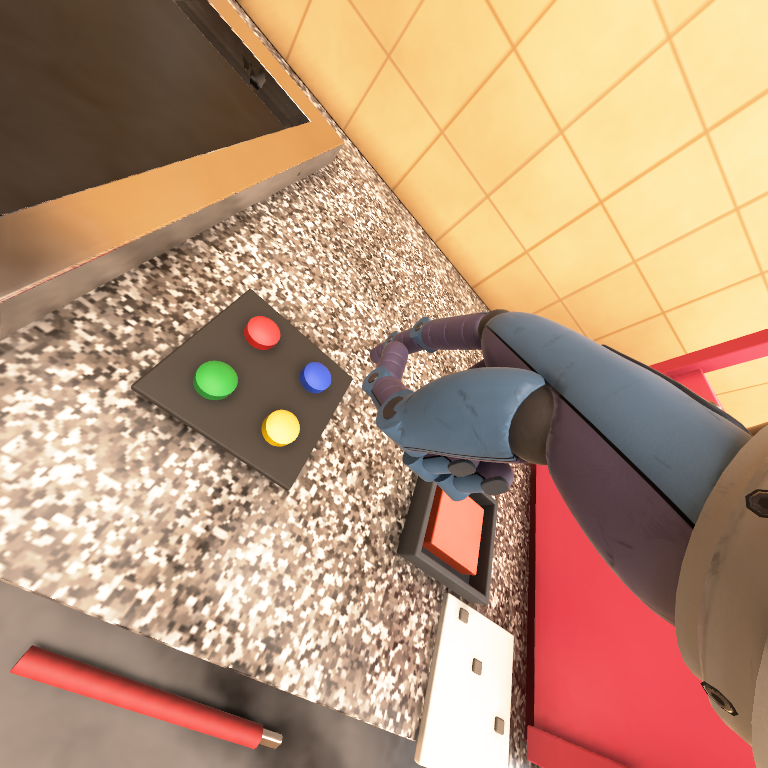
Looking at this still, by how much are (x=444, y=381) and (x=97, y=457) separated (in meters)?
0.219

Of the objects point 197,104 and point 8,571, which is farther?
point 197,104

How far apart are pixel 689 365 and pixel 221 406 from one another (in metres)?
0.575

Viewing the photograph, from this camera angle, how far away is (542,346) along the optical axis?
0.092 metres

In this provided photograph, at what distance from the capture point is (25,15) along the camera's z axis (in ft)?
0.809

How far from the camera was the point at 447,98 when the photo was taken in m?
0.454

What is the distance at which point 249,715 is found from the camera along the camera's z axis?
232 mm

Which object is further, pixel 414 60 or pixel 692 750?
pixel 414 60

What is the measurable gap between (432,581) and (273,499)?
19.1cm

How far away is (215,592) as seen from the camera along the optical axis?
0.204 m

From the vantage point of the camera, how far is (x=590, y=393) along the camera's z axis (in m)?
0.071

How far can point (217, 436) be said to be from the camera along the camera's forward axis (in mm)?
224

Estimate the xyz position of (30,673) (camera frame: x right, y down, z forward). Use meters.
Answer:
(-0.195, 0.159, 0.172)

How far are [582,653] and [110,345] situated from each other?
51.0 centimetres

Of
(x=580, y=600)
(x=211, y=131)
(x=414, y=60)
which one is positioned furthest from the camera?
(x=414, y=60)

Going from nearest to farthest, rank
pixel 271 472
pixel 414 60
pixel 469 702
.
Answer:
pixel 271 472 < pixel 469 702 < pixel 414 60

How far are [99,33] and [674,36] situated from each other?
0.600 m

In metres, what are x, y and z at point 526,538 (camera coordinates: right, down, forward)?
(0.209, 0.227, 0.457)

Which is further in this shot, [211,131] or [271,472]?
[211,131]

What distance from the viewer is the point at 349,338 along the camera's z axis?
0.365 m

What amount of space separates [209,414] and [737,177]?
27.31 inches

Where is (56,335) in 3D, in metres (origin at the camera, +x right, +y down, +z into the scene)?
(-0.208, -0.031, 0.198)

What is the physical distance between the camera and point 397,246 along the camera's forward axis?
509 mm
